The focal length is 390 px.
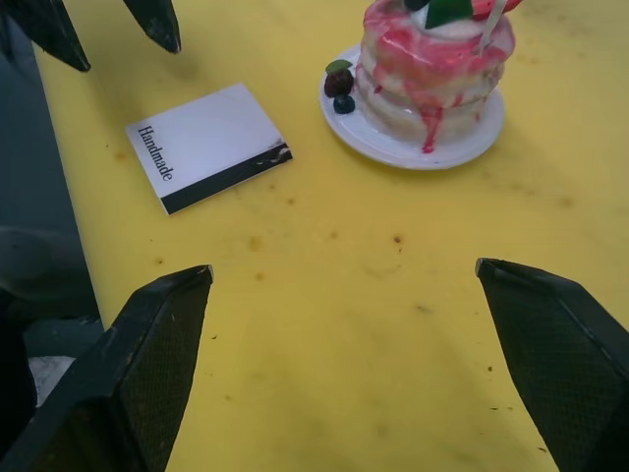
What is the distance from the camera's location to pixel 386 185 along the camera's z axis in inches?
9.19

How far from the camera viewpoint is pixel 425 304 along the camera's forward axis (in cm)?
19.6

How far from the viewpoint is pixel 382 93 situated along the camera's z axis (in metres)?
0.220

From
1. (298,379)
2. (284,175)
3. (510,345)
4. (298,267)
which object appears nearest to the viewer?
(510,345)

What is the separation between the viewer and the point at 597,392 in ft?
0.203

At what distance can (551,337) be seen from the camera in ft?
0.238

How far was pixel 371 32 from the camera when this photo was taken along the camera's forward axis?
20.7 cm

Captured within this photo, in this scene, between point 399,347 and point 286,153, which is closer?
point 399,347

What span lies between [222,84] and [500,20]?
7.06 inches

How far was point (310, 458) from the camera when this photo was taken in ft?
0.537

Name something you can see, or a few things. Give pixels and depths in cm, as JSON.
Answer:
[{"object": "cake", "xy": [432, 68], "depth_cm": 19.3}]

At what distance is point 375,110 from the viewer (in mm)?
231

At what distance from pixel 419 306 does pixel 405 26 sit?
0.146m

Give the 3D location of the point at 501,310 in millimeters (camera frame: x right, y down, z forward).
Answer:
(45, 19, 92)

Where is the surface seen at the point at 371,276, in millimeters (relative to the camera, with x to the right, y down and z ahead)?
(30, 23, 204)

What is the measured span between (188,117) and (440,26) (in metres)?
0.161

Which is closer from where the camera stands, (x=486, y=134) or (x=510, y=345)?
(x=510, y=345)

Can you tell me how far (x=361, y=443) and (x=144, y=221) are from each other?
0.536ft
